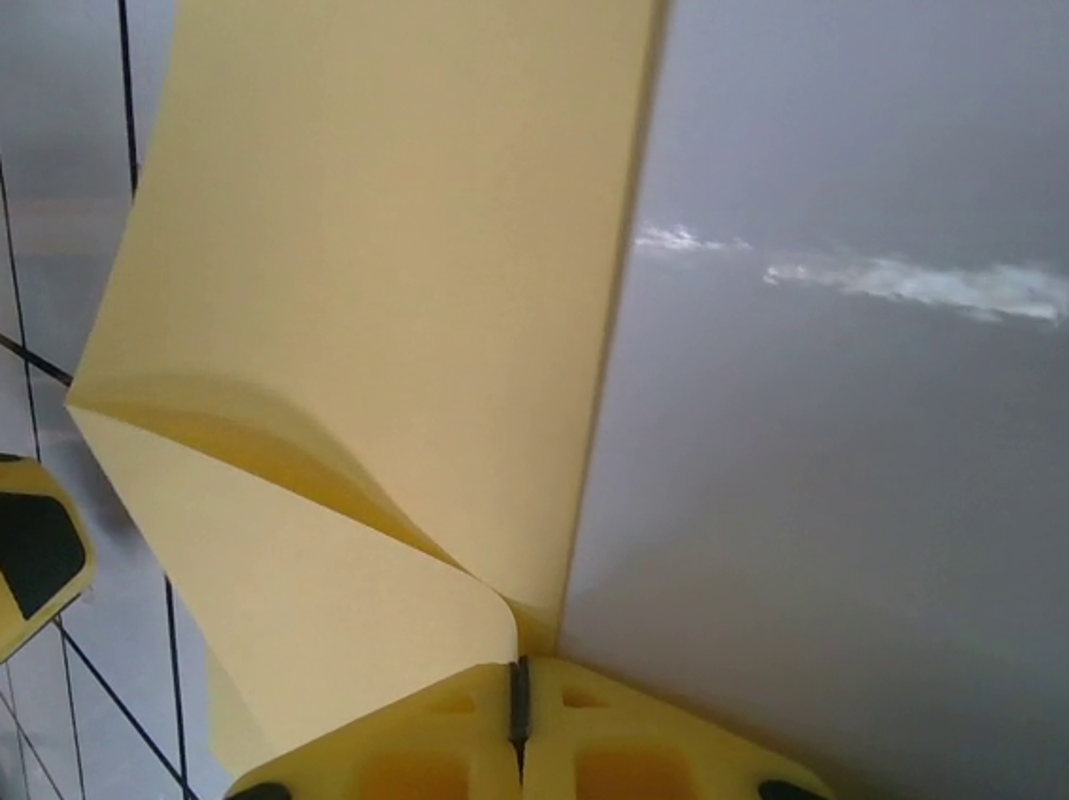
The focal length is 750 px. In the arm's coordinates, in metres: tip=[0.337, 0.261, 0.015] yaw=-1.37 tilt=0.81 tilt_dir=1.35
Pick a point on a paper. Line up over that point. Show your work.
Paper: pixel (393, 253)
Spot straight below the gripper: (539, 695)
Offset right in the picture ≈ -0.021 m
Offset up in the picture ≈ 0.056 m
Picture right, in the arm's axes = (cos(yaw), sin(yaw)) = (cos(-1.37), sin(-1.37)) = (0.199, -0.980)
Picture up, in the arm's axes = (-sin(yaw), cos(yaw)) = (0.980, 0.199)
Move = offset right × picture right + offset up × picture up = -0.021 × (0.199, -0.980) + 0.056 × (0.980, 0.199) = (0.051, 0.032) m
New position = tip + move = (0.337, 0.261) + (0.051, 0.032) = (0.388, 0.293) m
Length of the move = √(0.051² + 0.032²) = 0.060 m
Lined up before moving (within 0.02 m)? 0.060 ≥ 0.02, so no
